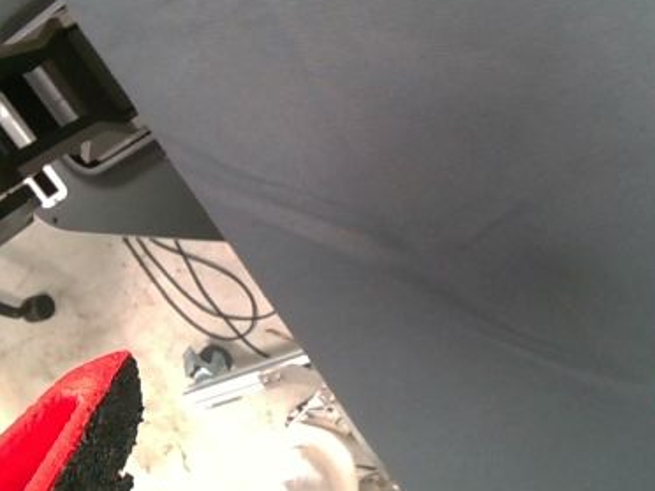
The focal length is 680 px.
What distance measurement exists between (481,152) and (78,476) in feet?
0.542

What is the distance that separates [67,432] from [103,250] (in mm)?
1444

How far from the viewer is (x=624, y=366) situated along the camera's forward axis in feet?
0.779

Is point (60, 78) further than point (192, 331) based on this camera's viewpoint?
No

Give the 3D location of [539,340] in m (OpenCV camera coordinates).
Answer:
(0.075, 0.033, 0.241)

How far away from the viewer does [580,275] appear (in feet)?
0.739

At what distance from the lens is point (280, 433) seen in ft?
5.101

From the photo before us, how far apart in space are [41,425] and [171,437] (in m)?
1.675

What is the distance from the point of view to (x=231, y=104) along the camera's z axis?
0.742 feet

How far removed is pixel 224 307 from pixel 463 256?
4.044ft

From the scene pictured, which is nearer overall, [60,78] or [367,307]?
[367,307]

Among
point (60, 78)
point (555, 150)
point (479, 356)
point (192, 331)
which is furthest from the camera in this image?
point (192, 331)

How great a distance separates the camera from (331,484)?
1.306m

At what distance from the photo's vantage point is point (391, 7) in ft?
0.652

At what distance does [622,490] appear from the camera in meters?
0.263

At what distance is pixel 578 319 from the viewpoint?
23.3 cm

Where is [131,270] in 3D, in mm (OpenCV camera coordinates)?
(-416, 51, 1454)

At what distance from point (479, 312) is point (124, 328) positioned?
1.400m

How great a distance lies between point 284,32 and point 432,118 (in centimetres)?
5.4

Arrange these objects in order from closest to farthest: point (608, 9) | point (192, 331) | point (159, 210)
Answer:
point (608, 9) → point (159, 210) → point (192, 331)

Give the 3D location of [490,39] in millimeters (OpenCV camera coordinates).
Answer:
(48, -61, 196)

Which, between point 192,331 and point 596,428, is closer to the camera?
point 596,428

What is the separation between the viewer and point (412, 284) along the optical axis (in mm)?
242
